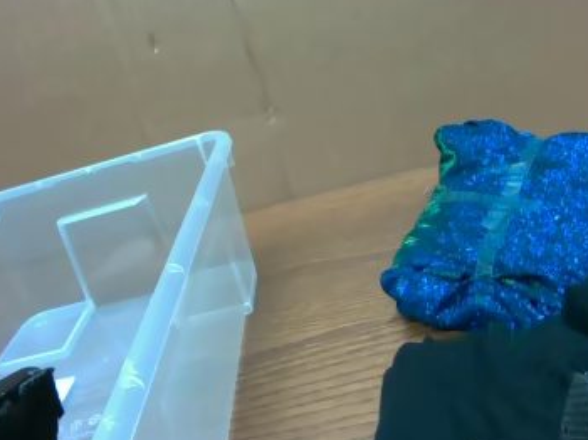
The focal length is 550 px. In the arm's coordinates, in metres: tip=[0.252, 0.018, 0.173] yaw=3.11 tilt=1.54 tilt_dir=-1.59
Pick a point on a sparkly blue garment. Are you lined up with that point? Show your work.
Sparkly blue garment: at (535, 192)
Where the gripper would land if it went straight down: below the image
Gap right in the image ≈ 0.131 m
Gap up in the image ≈ 0.299 m
Image right, in the arm's axes = (cos(yaw), sin(yaw)) = (cos(3.11), sin(3.11)) = (-1.000, 0.032)
Image up, in the arm's axes = (-sin(yaw), cos(yaw)) = (-0.032, -1.000)
Move = gap right × image right + gap up × image up = 0.131 × (-1.000, 0.032) + 0.299 × (-0.032, -1.000) = (-0.141, -0.295) m
Goal = tip + move = (0.252, 0.018) + (-0.141, -0.295) = (0.111, -0.277) m
Distance to move = √((-0.141)² + (-0.295)²) = 0.327 m
Lined up (within 0.02 m)? 0.327 ≥ 0.02, so no
